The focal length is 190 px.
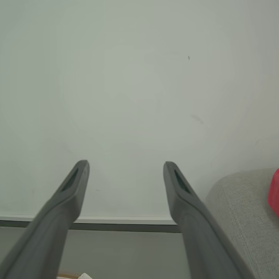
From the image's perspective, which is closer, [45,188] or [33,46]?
[33,46]

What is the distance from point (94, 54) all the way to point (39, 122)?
0.279 m

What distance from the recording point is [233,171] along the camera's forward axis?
1.948 feet

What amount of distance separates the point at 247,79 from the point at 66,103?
1.622 feet

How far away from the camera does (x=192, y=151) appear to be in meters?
0.579

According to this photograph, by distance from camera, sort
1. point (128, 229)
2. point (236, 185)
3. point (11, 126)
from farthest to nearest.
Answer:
point (128, 229), point (11, 126), point (236, 185)

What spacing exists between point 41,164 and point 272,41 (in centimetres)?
75.7

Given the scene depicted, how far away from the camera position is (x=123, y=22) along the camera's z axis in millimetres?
456

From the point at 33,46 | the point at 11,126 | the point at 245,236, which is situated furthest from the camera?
the point at 11,126

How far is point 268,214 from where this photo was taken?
32.9 centimetres

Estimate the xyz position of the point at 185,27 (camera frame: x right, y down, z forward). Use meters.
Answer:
(0.108, -0.265, 0.451)

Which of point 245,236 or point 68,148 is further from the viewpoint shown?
point 68,148

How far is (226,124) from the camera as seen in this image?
53.8 centimetres

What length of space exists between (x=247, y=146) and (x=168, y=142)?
0.734 ft

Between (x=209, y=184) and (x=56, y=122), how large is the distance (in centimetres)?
52.1

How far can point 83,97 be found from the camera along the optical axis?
1.778 feet

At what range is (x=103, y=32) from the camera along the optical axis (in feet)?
1.539

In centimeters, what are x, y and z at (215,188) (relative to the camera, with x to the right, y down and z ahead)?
(18.1, 11.8, 46.3)

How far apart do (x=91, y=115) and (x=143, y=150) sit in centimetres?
19.2

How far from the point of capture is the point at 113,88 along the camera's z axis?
1.720 feet

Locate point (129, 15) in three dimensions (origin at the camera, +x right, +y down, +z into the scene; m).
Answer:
(-0.025, -0.297, 0.449)

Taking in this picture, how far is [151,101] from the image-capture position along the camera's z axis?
529 millimetres

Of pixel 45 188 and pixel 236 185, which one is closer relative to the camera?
pixel 236 185
